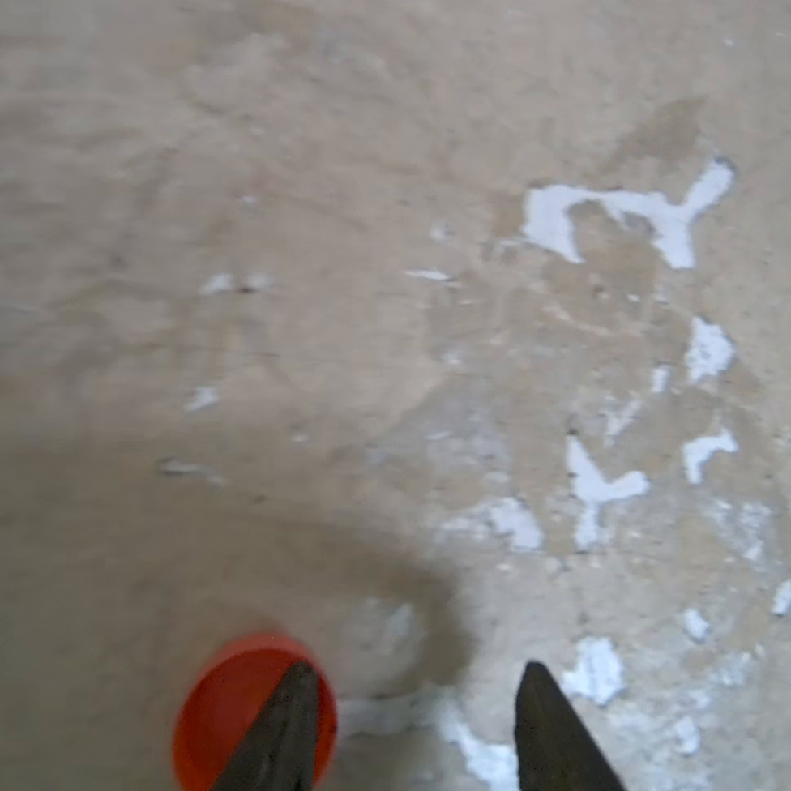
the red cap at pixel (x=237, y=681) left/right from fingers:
Left 32 millimeters
